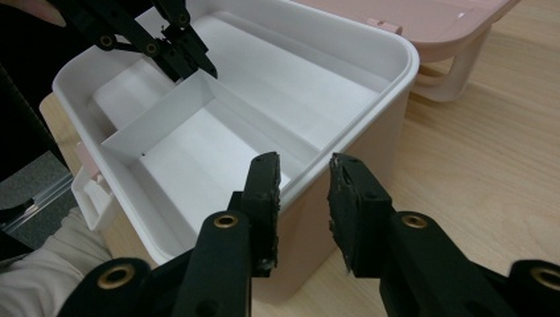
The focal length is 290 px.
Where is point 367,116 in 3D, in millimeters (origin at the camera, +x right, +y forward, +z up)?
(37, 119, 18)

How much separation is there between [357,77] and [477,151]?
0.139 metres

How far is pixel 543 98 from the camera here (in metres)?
0.253

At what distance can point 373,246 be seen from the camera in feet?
0.245

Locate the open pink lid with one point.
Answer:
(429, 25)

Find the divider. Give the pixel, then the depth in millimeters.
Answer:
(165,119), 185 millimeters

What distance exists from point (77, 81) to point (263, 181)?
225mm

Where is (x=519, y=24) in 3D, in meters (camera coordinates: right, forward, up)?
(0.260, 0.307, 0.145)

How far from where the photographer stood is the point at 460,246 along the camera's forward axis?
0.675 ft

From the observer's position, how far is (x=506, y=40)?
300 mm

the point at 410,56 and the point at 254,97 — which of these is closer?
the point at 410,56

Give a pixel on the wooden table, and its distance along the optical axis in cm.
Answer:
[501,159], 23.3 cm

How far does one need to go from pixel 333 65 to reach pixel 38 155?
150.4cm

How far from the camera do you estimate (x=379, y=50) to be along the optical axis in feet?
0.532

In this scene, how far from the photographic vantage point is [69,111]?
18.6 cm

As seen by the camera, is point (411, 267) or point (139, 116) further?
point (139, 116)

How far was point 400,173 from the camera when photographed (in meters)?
0.246

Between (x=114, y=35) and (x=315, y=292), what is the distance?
21.0 cm

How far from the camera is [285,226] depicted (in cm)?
11.9

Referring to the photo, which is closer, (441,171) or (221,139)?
(221,139)
